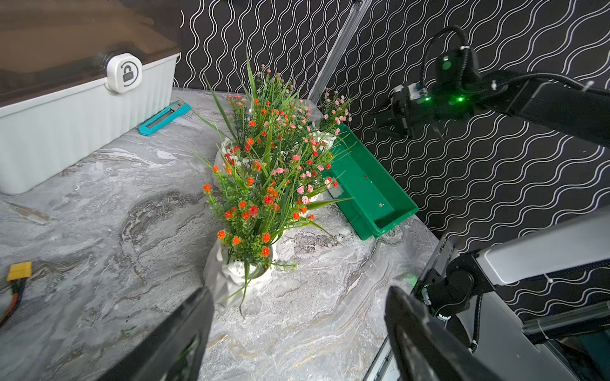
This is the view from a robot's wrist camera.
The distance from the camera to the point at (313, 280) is 0.390 m.
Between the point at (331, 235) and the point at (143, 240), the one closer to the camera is the point at (143, 240).
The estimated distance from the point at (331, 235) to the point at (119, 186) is 0.398 m.
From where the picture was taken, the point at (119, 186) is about 0.334 m away.
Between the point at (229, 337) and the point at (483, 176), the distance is 0.745 m.
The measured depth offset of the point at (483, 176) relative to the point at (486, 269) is 0.239 m.
